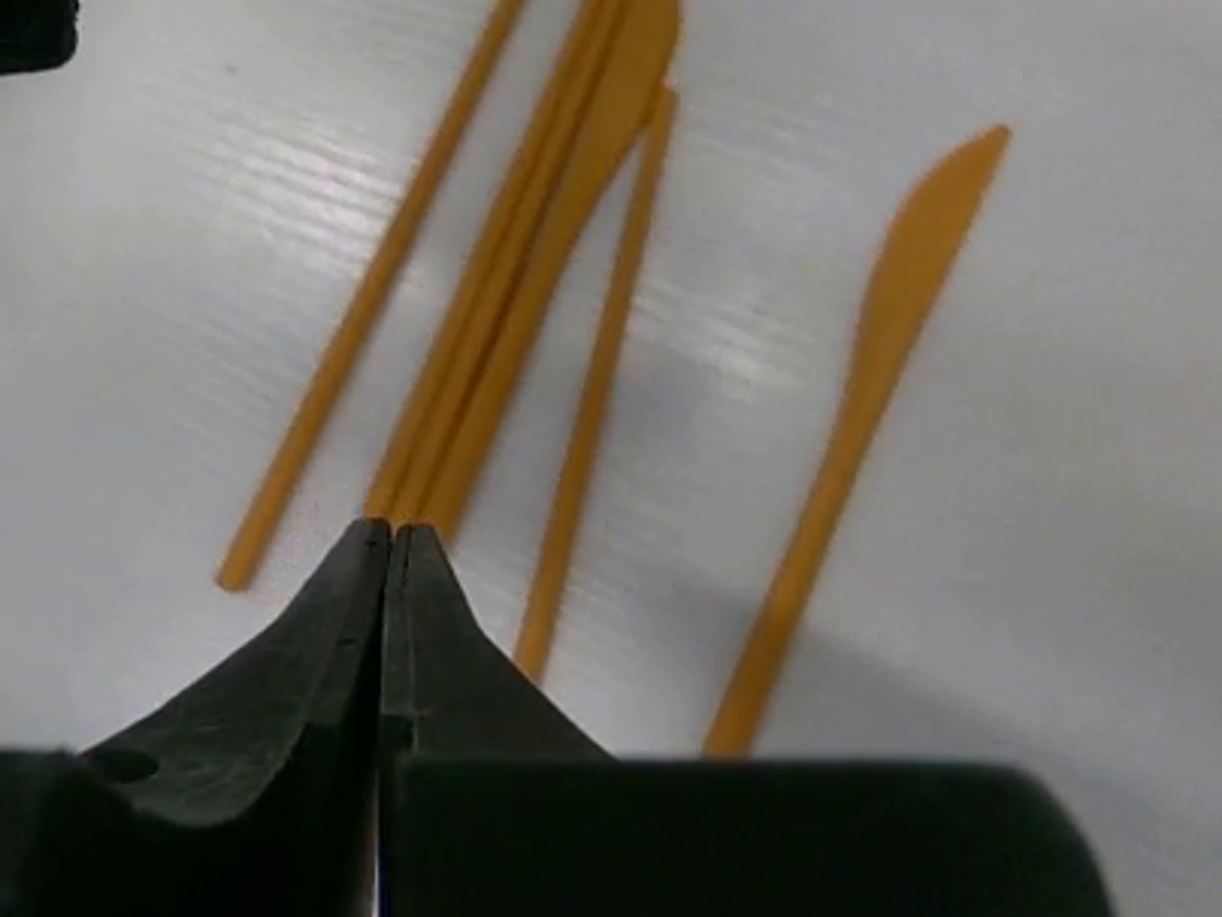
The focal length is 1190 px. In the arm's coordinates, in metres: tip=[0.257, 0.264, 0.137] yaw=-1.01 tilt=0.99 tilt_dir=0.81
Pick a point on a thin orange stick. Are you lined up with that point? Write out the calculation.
Thin orange stick: at (367, 301)
Spot straight below the gripper: (609, 520)
Error right in the image ≈ -0.057 m
Error up in the image ≈ 0.051 m
Image right, in the arm's axes = (cos(yaw), sin(yaw)) = (cos(-1.01), sin(-1.01)) = (0.532, -0.847)
Image up, in the arm's axes = (-sin(yaw), cos(yaw)) = (0.847, 0.532)
Move = error right * image right + error up * image up = -0.057 * (0.532, -0.847) + 0.051 * (0.847, 0.532) = (0.013, 0.075) m
New position = tip + move = (0.257, 0.264) + (0.013, 0.075) = (0.270, 0.339) m
Distance to move = sqrt(0.013^2 + 0.075^2) = 0.076 m
Lined up (within 0.02 m)? 0.076 >= 0.02, so no
